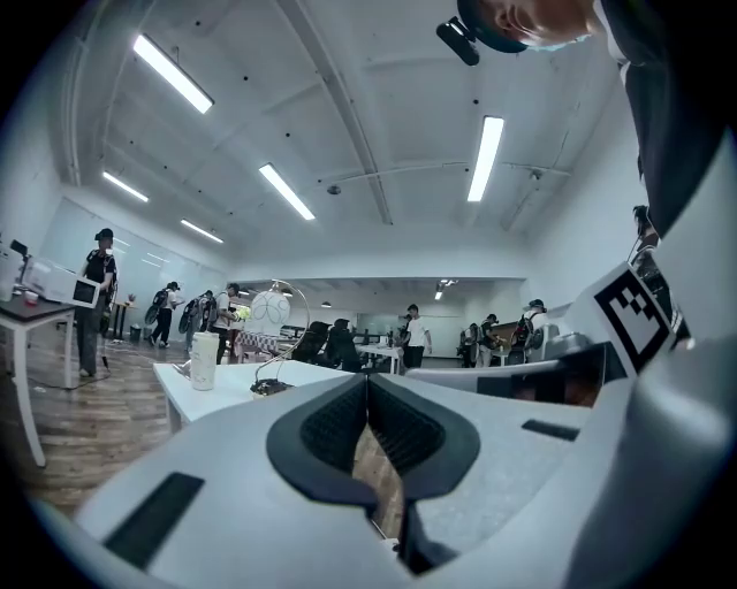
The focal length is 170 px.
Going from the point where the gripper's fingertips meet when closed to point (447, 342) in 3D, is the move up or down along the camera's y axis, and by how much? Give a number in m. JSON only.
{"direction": "down", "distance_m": 1.523}

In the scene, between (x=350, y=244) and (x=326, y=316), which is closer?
(x=350, y=244)

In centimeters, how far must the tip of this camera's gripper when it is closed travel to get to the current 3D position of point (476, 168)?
234.2

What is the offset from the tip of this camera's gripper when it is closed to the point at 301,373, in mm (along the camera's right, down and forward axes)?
(-386, 410, 794)

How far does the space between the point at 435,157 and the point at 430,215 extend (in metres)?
1.320

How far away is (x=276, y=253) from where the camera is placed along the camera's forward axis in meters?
4.411

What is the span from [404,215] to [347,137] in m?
1.870

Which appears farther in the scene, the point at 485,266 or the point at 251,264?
the point at 251,264

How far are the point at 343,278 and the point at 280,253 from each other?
2110mm

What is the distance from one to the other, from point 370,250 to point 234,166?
10.376ft

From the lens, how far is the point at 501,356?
2860mm

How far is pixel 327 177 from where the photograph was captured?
272.8 centimetres

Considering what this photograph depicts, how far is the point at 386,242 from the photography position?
3.550 metres

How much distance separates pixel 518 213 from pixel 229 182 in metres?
5.513

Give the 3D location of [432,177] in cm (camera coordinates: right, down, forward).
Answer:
(103.5, -183.4, 239.2)

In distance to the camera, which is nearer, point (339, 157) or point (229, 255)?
point (339, 157)

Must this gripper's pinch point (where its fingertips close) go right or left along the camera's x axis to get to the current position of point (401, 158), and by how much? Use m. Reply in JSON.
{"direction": "right", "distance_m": 0.492}

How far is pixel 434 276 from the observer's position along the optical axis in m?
3.121

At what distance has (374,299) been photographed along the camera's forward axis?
220.89 inches

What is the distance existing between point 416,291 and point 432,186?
346.0cm

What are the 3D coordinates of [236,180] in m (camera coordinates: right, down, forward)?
(-2.601, -2.241, 2.618)

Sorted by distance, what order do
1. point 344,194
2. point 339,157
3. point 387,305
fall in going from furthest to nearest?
point 387,305 > point 344,194 > point 339,157

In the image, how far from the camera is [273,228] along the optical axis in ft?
14.203

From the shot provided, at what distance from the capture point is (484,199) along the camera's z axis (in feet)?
8.279

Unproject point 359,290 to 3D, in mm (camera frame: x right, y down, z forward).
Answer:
(-254, -61, 5754)

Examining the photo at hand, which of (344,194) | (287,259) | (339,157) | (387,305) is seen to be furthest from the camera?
(387,305)

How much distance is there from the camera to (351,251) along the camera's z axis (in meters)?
3.746
